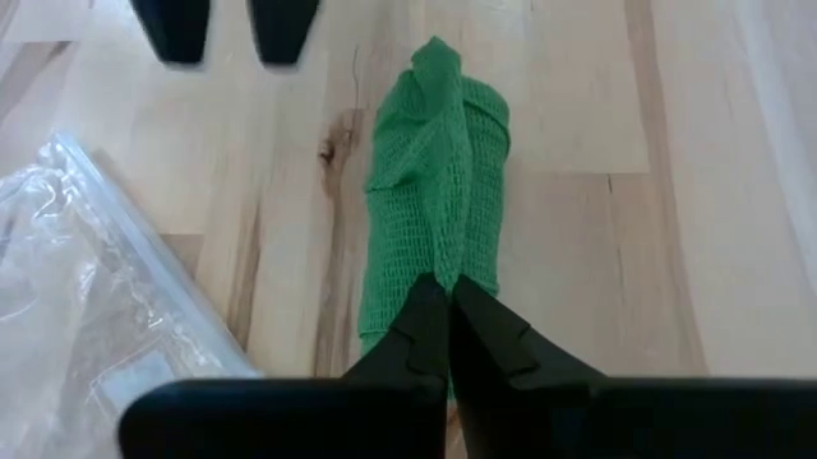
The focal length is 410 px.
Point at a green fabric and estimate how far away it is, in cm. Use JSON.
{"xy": [441, 126], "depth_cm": 13.3}
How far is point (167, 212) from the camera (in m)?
0.172
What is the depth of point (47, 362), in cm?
15.2
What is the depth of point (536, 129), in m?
0.166
